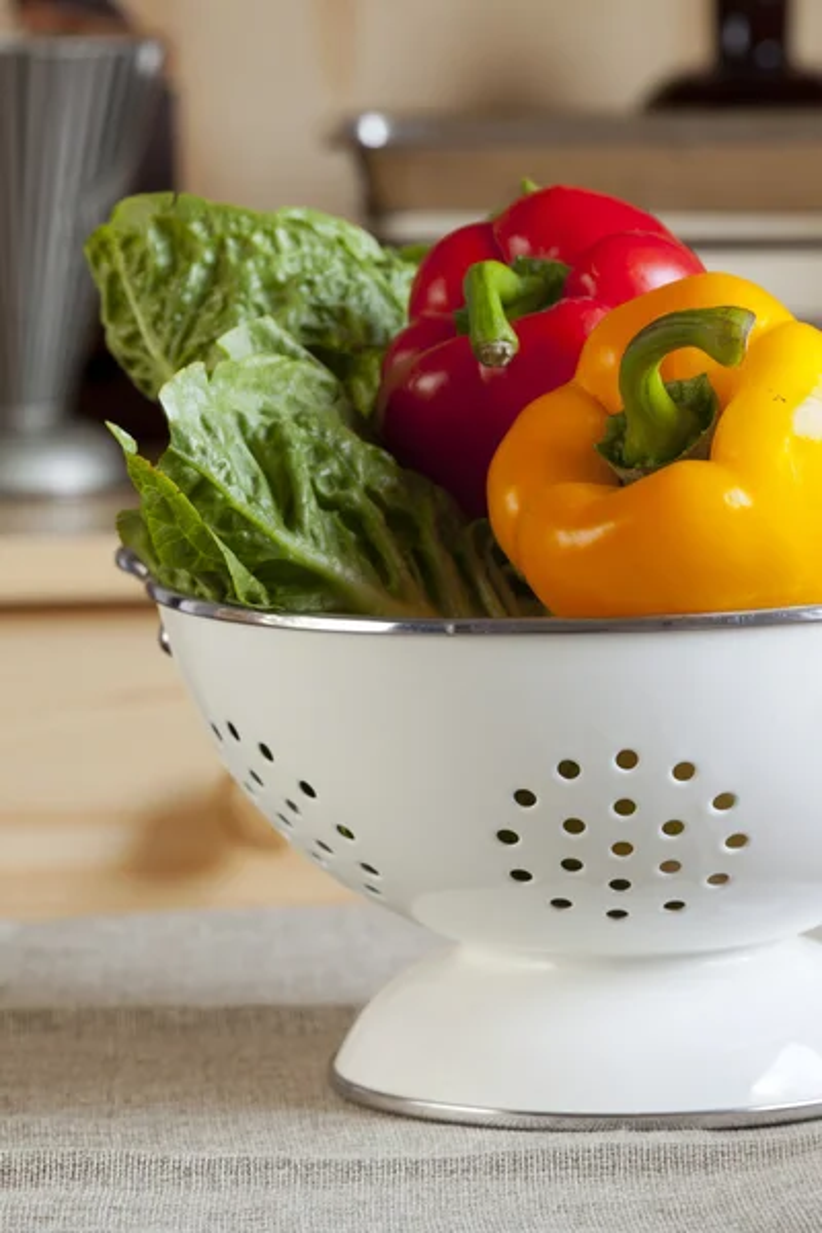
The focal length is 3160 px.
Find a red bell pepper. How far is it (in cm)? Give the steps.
Position in the image: (510, 323)
Endpoints: (395, 455), (621, 204)
Apparent size = √((621 − 395)² + (455 − 204)²) = 338 px
Physical size ≈ 9.4 cm
Distance from the camera = focal length × physical size ÷ apparent size = 3160 × 9.4 ÷ 338 = 87.9 cm
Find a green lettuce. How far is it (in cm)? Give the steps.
Position in the image: (299, 500)
Endpoints: (114, 430), (533, 611)
Apparent size = √((533 − 114)² + (611 − 430)²) = 456 px
Physical size ≈ 12.3 cm
Distance from the camera = focal length × physical size ÷ apparent size = 3160 × 12.3 ÷ 456 = 85.2 cm
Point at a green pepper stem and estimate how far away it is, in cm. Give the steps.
Position in the image: (650, 389)
Endpoints: (623, 457), (724, 307)
Apparent size = √((724 − 623)² + (457 − 307)²) = 181 px
Physical size ≈ 4.5 cm
Distance from the camera = focal length × physical size ÷ apparent size = 3160 × 4.5 ÷ 181 = 78.6 cm
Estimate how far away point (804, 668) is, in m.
0.787
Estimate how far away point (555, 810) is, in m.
0.798
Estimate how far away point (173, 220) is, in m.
0.960
